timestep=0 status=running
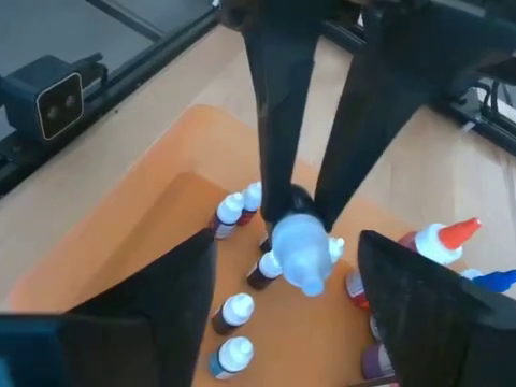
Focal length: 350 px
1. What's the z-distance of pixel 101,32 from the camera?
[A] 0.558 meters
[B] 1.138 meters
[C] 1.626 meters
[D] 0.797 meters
[C] 1.626 meters
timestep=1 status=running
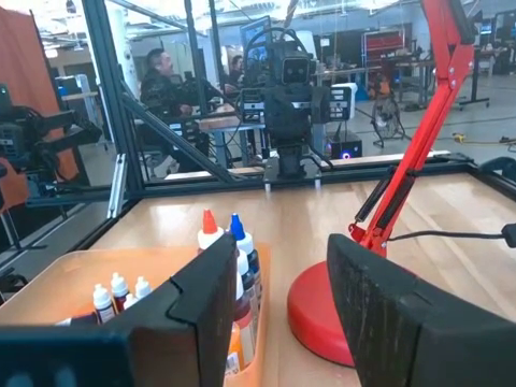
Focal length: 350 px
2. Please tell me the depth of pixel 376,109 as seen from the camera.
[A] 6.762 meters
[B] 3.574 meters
[B] 3.574 meters
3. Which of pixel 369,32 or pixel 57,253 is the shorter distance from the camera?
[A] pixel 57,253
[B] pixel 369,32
[A] pixel 57,253
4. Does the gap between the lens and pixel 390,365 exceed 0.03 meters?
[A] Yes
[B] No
[A] Yes
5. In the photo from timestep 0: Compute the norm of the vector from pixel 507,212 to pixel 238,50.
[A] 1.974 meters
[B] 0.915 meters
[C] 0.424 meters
[C] 0.424 meters
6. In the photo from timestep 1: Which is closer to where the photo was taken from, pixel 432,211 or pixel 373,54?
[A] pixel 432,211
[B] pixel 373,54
[A] pixel 432,211
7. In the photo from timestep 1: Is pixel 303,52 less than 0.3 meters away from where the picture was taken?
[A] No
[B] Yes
[A] No
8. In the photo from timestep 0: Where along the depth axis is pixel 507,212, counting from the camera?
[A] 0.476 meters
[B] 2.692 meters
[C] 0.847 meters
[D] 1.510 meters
[A] 0.476 meters
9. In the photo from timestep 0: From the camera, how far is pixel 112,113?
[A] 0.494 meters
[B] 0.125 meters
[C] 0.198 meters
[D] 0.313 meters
[D] 0.313 meters
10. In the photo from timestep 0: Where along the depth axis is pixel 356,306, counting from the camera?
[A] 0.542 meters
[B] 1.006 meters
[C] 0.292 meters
[C] 0.292 meters
